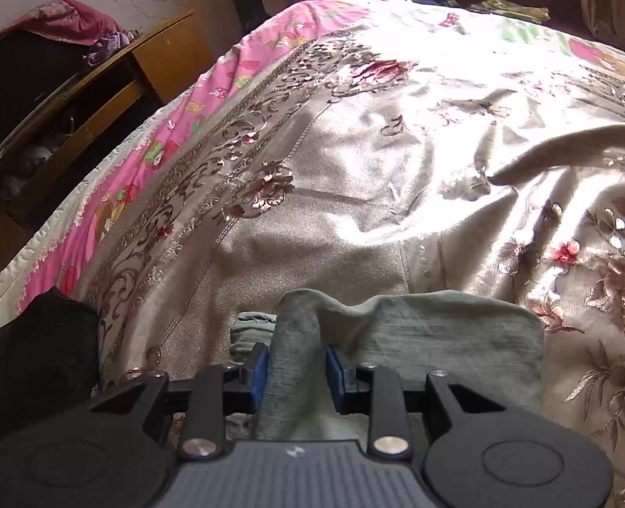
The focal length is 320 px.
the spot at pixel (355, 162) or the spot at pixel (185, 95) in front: the spot at pixel (355, 162)
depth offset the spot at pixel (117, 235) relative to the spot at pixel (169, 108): -28.3 centimeters
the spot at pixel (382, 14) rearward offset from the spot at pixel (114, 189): 24.7 centimeters
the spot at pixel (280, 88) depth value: 50.5 centimeters
